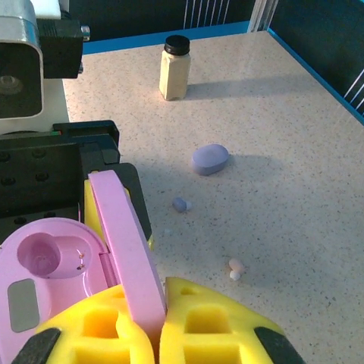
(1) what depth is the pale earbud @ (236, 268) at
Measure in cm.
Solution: 36.5 cm.
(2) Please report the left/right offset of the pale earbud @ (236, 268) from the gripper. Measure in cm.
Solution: Right: 10.1 cm.
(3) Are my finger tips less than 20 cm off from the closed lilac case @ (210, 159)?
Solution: No.
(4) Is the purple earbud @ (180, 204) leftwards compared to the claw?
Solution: No.
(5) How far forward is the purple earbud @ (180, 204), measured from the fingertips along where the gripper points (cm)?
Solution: 29.3 cm.
